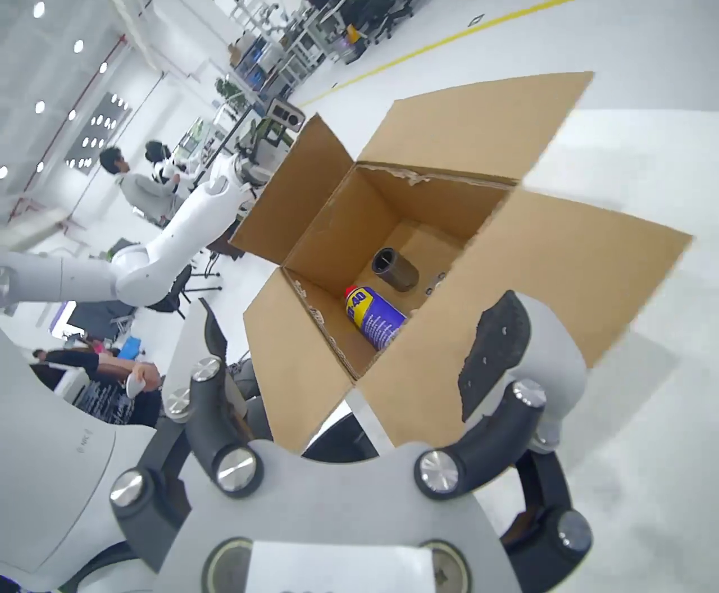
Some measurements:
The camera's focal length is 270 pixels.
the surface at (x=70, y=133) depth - 4.67 m
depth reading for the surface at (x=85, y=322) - 3.97 m
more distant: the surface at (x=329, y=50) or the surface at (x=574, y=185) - the surface at (x=329, y=50)
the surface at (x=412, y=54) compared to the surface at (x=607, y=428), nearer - the surface at (x=607, y=428)
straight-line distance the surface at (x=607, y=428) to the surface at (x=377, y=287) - 0.37 m
